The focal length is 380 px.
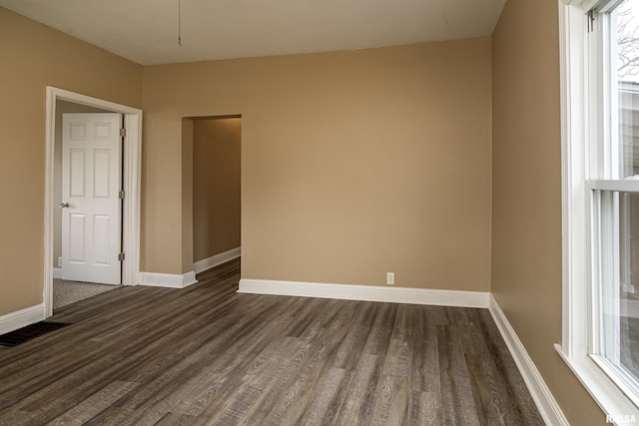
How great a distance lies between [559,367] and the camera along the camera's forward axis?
183 centimetres

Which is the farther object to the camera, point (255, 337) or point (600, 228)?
point (255, 337)

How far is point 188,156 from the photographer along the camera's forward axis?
488cm

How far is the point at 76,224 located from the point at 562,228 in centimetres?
523

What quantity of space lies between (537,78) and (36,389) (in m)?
3.47

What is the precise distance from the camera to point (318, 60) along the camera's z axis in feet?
14.2

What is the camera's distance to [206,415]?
203 cm

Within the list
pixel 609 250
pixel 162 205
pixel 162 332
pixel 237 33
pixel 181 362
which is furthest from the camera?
pixel 162 205

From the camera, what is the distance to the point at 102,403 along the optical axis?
2148 mm

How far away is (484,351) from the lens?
112 inches

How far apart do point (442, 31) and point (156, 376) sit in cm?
383

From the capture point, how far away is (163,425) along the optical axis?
194 centimetres

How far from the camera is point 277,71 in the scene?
445 cm

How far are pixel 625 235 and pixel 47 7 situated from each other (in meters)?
4.36

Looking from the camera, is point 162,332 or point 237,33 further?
point 237,33

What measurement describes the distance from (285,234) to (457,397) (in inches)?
105

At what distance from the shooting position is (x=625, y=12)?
1456 millimetres

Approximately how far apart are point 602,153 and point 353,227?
2765 millimetres

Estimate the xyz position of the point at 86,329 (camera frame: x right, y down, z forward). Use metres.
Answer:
(-2.01, 1.01, 3.32)

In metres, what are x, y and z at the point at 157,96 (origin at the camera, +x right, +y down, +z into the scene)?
(-2.03, -1.46, 4.81)

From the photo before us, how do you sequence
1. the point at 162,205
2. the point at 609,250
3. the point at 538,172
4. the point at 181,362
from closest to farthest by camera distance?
the point at 609,250
the point at 538,172
the point at 181,362
the point at 162,205

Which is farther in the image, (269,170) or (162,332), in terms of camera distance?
(269,170)

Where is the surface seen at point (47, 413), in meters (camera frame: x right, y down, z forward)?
(-1.45, 1.07, 2.05)
